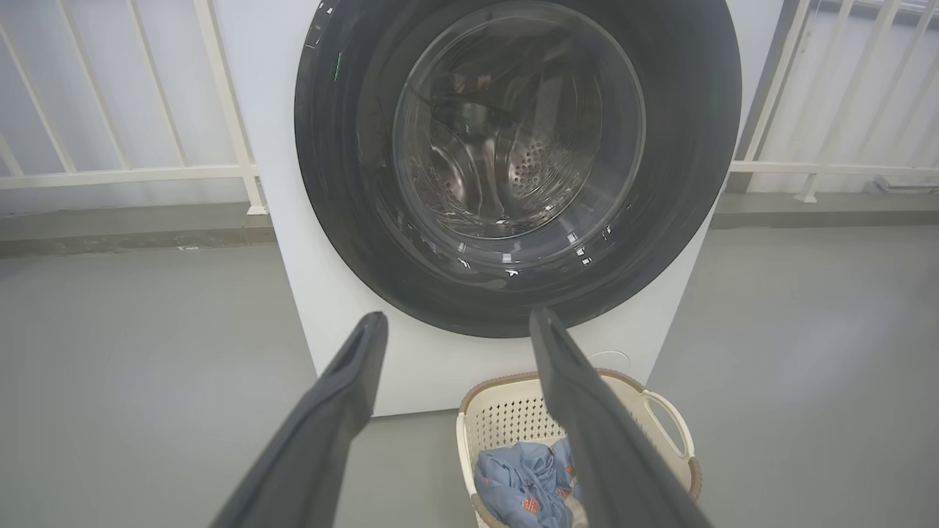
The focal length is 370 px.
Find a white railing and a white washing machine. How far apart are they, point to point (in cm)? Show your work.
White railing: at (184, 171), depth ≈ 102.6 cm
White washing machine: at (494, 136), depth ≈ 46.3 cm
Difference across the image ≈ 85.4 cm
Depth difference = 102.6 - 46.3 = 56.3 cm
Straight-line distance = √(difference across the image² + depth difference²) = √(85.4² + 56.3²) = 102.3 cm
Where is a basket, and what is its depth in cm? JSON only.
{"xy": [503, 419], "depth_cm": 56.6}
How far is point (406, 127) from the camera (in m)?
0.404
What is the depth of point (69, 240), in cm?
101.1
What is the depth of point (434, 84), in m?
0.395
